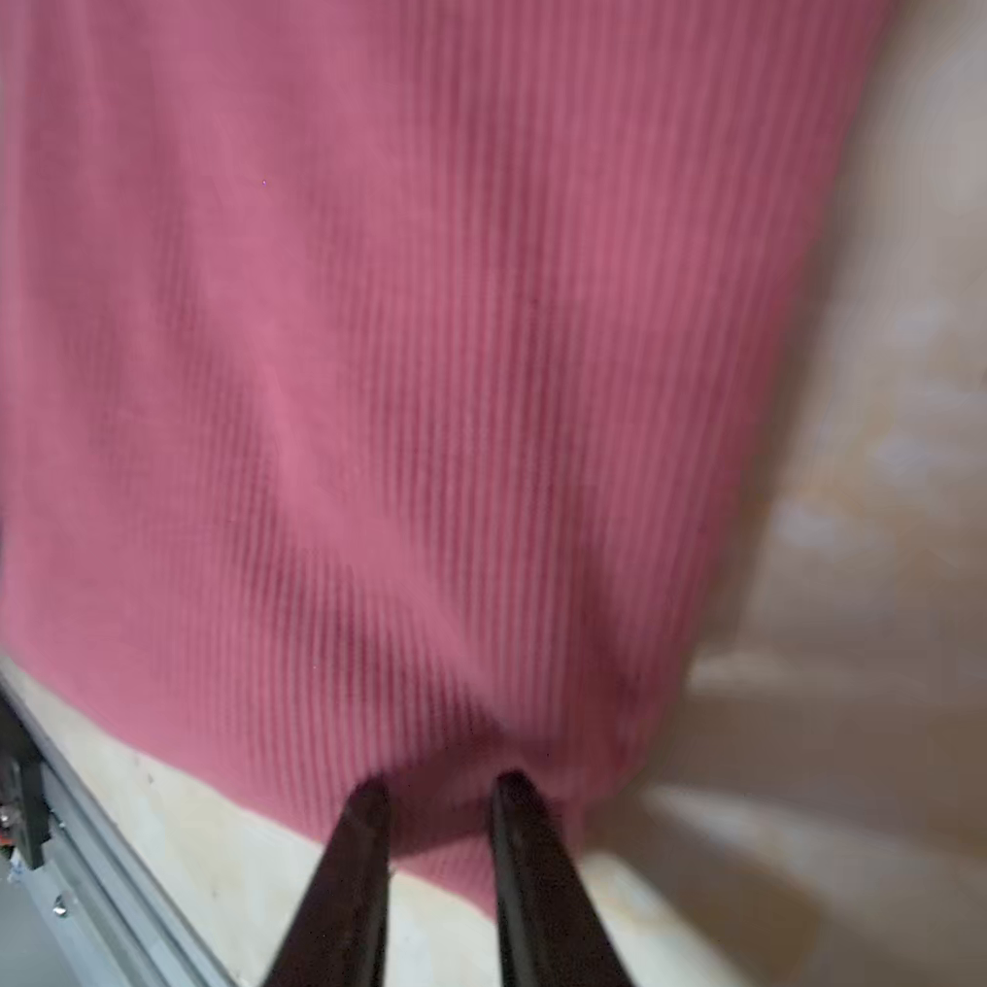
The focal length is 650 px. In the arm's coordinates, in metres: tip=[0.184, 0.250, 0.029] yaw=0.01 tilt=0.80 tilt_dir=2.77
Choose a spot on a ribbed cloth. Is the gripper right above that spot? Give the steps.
Ribbed cloth: at (420, 155)
Spot straight below the gripper: (433, 837)
Offset right in the image ≈ 0.007 m
Offset up in the image ≈ 0.084 m
Image right, in the arm's axes = (cos(yaw), sin(yaw)) = (cos(0.01), sin(0.01)) = (1.000, 0.010)
Image up, in the arm's axes = (-sin(yaw), cos(yaw)) = (-0.010, 1.000)
Move = offset right × image right + offset up × image up = 0.007 × (1.000, 0.010) + 0.084 × (-0.010, 1.000) = (0.006, 0.084) m
Target = tip + move = (0.184, 0.250) + (0.006, 0.084) = (0.190, 0.334) m
Distance to move = √(0.006² + 0.084²) = 0.084 m
Lined up (within 0.02 m)? 0.084 ≥ 0.02, so no
